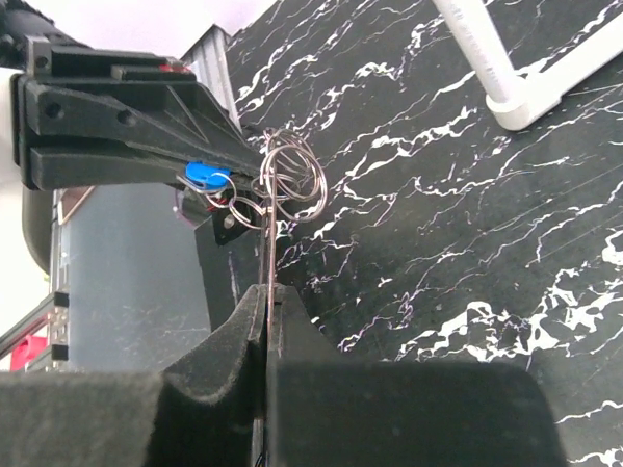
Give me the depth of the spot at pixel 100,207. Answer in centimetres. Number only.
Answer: 89.2
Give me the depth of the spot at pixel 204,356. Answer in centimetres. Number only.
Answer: 8.5
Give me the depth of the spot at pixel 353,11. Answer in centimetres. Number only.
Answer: 60.0
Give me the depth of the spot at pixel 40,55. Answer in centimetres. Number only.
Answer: 21.0
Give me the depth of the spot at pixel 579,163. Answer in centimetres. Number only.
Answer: 38.1
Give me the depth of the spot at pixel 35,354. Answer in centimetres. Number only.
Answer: 85.7
